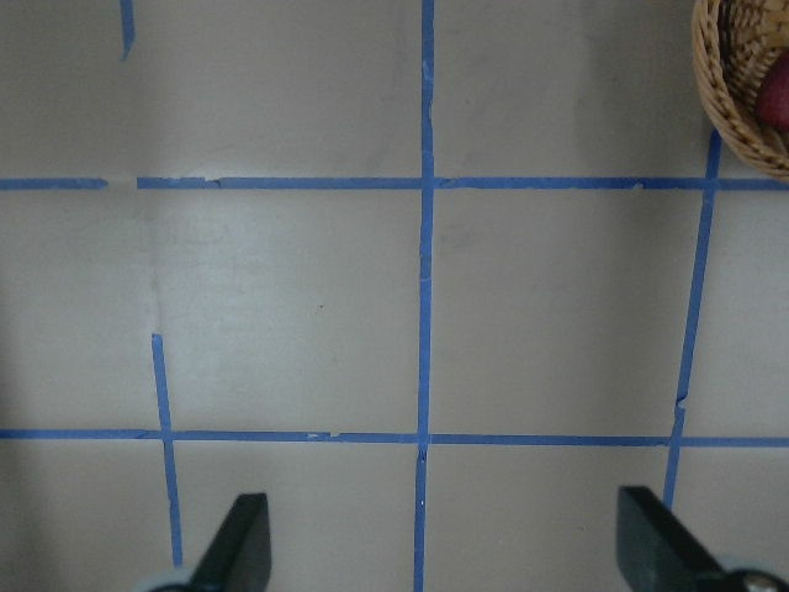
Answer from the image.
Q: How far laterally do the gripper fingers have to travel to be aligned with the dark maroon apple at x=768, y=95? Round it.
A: Looks like 26 cm right.
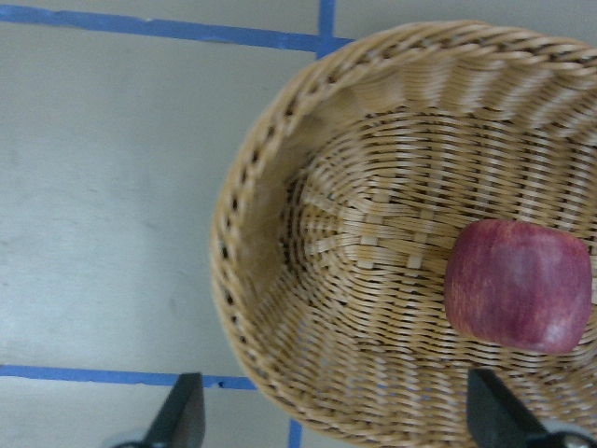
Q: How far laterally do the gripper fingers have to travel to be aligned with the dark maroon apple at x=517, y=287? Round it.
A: Looks like 11 cm right.
